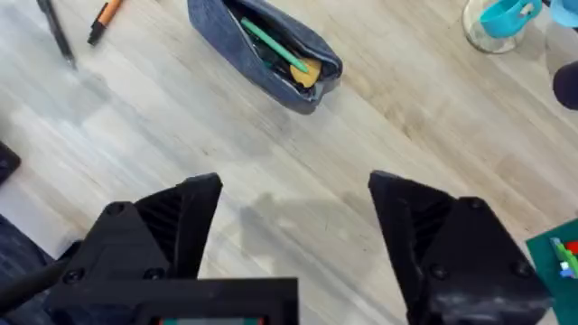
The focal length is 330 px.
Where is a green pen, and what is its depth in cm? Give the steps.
Location: (254, 28)
Edges: (241, 18), (308, 72)
Apparent span = √((308 - 241)² + (72 - 18)²) = 86 px
Physical span ≈ 11.4 cm
Distance = focal length · physical span / apparent span = 330 · 11.4 / 86 = 43.7 cm
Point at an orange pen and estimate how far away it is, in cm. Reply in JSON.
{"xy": [101, 27], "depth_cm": 46.5}
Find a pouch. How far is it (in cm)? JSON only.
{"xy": [215, 14], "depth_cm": 40.7}
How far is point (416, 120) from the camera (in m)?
0.49
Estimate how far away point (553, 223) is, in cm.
49.7
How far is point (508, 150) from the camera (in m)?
0.50
